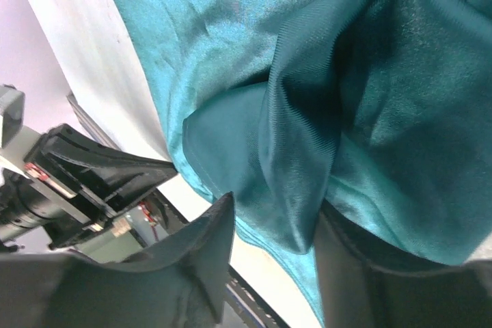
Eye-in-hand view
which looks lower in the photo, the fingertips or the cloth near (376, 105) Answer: the fingertips
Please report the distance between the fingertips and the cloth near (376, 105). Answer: ~3in
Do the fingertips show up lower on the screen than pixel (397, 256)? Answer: no
